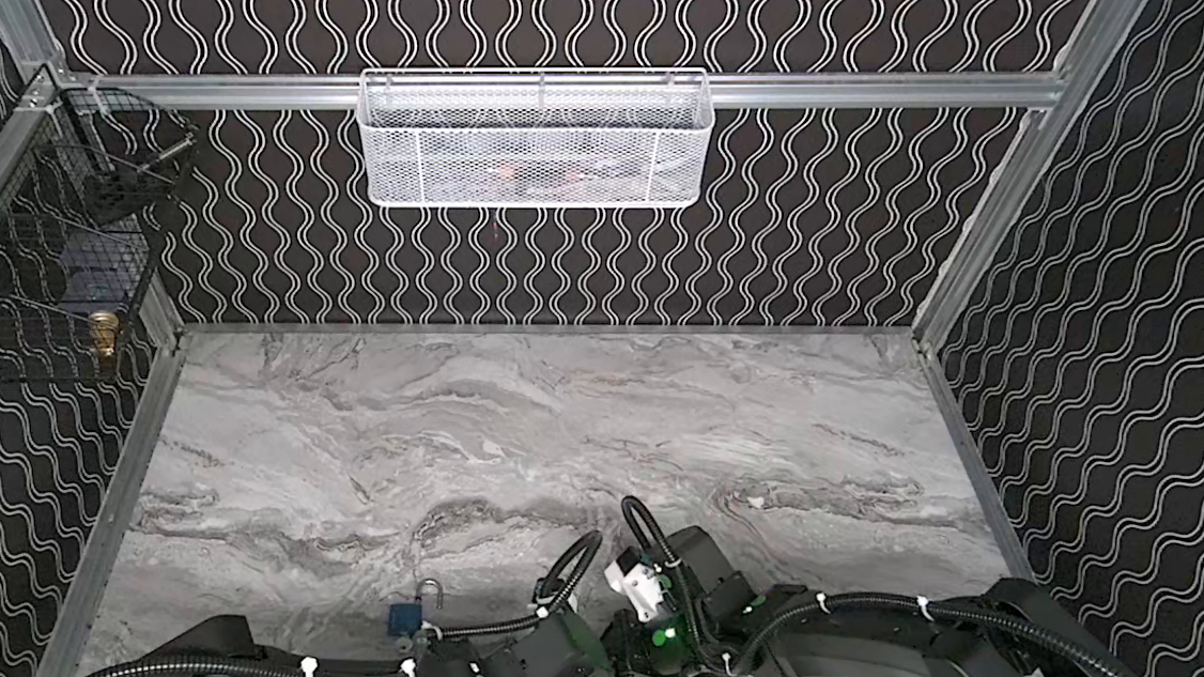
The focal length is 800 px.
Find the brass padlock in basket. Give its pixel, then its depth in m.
(104, 323), 0.826 m
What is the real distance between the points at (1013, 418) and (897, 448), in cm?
15.0
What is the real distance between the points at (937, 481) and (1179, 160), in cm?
44.4
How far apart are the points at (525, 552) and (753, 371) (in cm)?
44.9
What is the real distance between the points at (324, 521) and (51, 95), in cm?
58.7
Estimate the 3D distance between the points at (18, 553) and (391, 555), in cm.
41.8
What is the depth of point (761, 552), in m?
0.992
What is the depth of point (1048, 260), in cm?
98.9
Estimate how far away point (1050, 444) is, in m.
0.978
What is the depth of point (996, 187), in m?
1.050
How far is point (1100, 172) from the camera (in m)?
0.900
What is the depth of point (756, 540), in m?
0.998
